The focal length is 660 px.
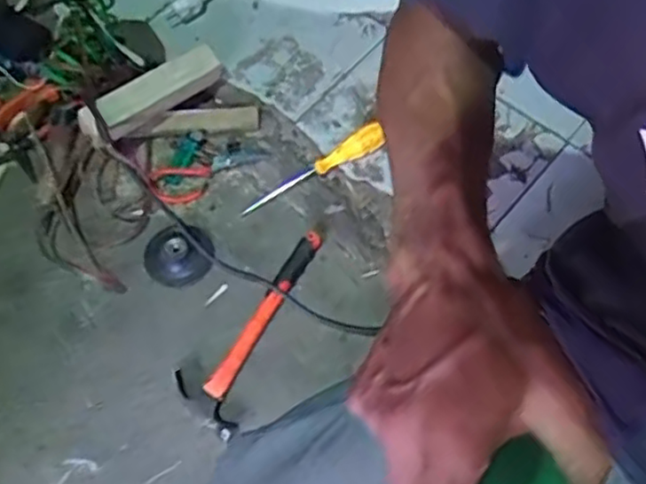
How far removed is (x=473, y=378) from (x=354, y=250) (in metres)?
0.548

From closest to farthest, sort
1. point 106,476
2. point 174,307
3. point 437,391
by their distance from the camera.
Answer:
1. point 437,391
2. point 106,476
3. point 174,307

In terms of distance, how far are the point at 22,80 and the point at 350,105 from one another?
1.518 ft

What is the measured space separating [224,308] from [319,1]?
1.604ft

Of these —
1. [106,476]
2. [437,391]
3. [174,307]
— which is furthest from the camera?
[174,307]

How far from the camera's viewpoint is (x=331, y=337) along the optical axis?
30.73 inches

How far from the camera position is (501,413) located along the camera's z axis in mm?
277

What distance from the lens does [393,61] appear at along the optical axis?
427 millimetres

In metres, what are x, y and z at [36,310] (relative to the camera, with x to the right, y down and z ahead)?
(-0.345, 0.083, 0.805)

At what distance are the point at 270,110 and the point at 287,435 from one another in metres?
0.513

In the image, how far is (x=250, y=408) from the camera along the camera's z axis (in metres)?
0.748

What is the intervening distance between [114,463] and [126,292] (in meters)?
0.203

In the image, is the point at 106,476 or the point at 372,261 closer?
the point at 106,476

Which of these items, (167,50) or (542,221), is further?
(167,50)

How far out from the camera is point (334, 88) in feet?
3.023

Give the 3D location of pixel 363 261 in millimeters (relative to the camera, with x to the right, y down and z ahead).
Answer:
(50, 24, 819)

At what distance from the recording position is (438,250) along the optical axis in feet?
1.044

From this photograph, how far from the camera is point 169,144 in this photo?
2.985 feet

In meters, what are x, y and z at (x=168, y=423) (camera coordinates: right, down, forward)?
(-0.173, 0.203, 0.743)

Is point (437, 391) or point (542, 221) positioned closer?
point (437, 391)

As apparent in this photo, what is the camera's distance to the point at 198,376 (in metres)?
0.777

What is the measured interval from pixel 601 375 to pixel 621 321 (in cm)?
4.0

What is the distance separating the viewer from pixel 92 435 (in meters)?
0.750
